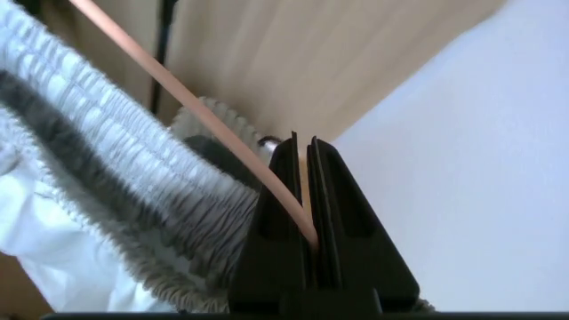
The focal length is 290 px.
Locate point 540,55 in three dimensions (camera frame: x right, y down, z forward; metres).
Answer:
(0.629, -0.257, 0.700)

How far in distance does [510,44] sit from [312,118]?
0.707 metres

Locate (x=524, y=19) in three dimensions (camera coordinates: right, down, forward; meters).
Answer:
(0.614, -0.359, 0.726)

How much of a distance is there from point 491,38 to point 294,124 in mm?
756

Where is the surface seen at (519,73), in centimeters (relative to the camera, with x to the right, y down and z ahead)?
(60.7, -22.4, 73.4)

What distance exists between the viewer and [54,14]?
736 mm

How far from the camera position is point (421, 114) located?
3.136 ft

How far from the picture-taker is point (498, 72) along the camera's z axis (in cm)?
77.3

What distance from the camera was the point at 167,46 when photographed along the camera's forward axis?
863 mm

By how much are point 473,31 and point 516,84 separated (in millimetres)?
206

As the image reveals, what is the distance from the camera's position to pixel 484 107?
798 mm

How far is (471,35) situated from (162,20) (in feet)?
2.867

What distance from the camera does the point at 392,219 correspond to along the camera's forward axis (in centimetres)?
104.4

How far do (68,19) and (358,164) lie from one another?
104.9 cm

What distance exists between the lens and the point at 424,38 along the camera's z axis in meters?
0.883

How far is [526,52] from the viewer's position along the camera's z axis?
0.722 m

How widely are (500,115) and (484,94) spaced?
0.073 m

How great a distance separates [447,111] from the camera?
0.883m
